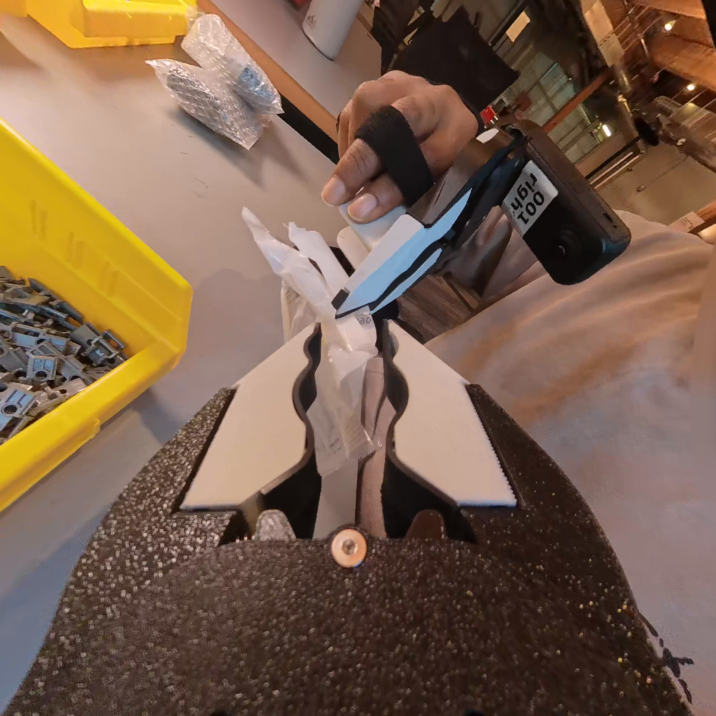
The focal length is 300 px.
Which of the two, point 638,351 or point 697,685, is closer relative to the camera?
point 697,685

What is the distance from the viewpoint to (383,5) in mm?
2648

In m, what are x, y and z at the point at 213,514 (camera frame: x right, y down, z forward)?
(-0.029, 0.032, 0.061)

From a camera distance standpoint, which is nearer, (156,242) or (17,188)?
(17,188)

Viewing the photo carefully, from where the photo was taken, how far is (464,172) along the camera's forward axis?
5.96 inches

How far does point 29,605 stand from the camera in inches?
5.99

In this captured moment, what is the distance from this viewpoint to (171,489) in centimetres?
6.5

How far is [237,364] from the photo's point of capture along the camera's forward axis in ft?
0.927

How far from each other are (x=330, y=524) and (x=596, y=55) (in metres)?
7.816

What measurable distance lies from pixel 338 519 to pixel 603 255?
0.280 meters

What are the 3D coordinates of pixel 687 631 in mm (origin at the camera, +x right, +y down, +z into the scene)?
(175, 146, 160)

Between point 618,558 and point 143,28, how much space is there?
2.285ft

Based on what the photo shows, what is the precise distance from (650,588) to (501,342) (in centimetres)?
20.2

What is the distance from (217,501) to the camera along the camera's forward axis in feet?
0.207

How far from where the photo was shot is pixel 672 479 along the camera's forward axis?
0.619 feet

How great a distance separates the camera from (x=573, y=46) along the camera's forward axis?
15.722 feet

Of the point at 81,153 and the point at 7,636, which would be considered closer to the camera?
the point at 7,636
